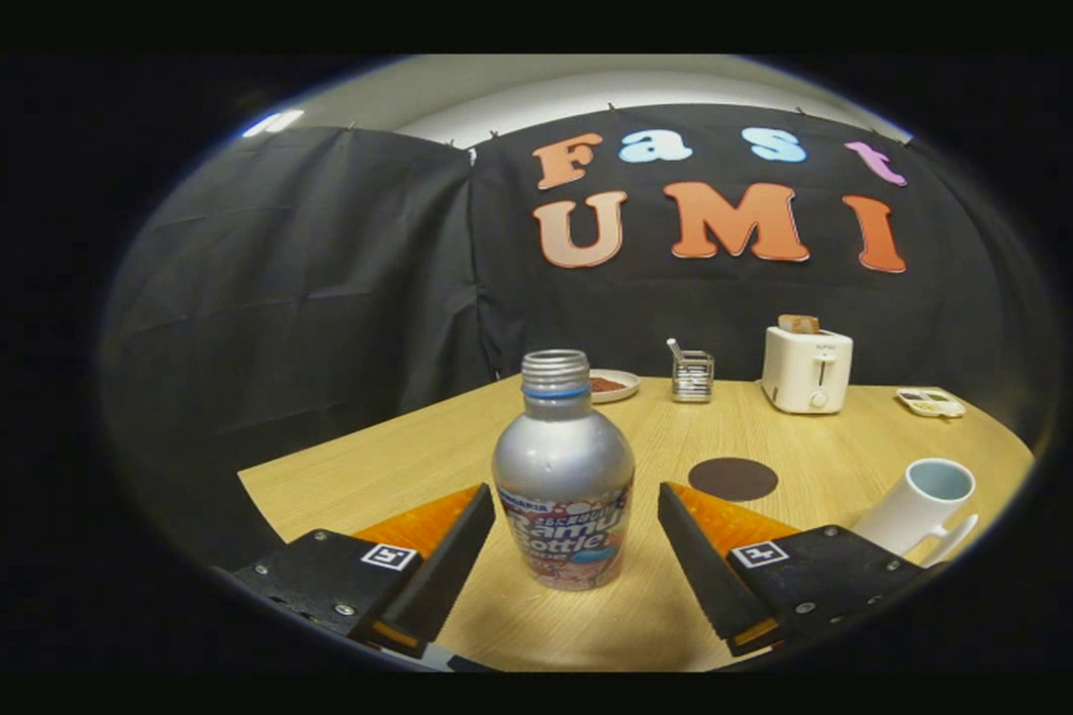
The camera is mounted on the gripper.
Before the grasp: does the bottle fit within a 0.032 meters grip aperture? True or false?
false
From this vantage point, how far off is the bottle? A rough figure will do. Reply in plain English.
From the lens, the bottle is about 0.14 meters away.
